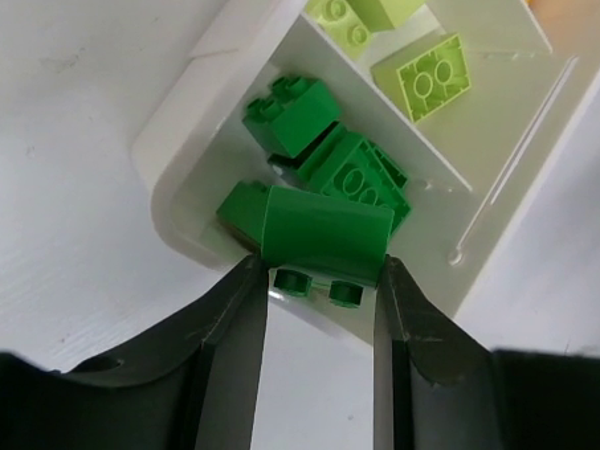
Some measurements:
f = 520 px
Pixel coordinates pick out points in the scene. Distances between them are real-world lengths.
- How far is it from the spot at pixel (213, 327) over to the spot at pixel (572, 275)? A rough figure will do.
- 16 in
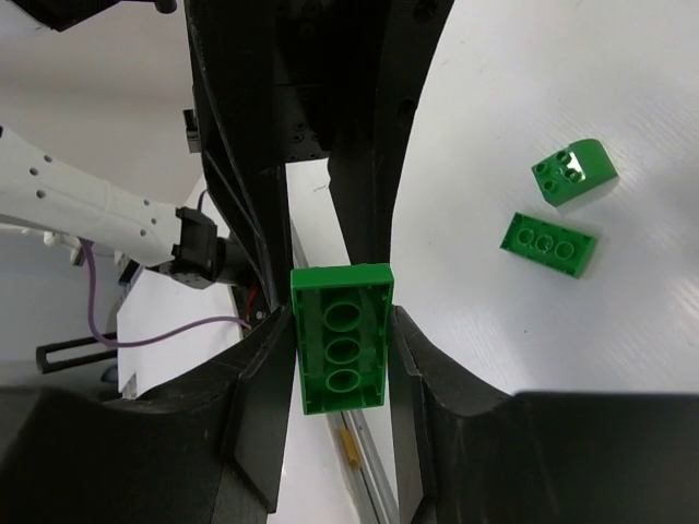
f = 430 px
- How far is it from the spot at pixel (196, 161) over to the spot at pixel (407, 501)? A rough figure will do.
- 32 in
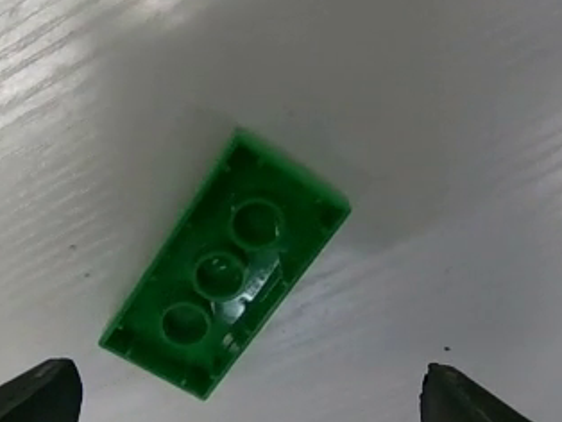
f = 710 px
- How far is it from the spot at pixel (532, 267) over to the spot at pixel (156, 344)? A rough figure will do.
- 4 in
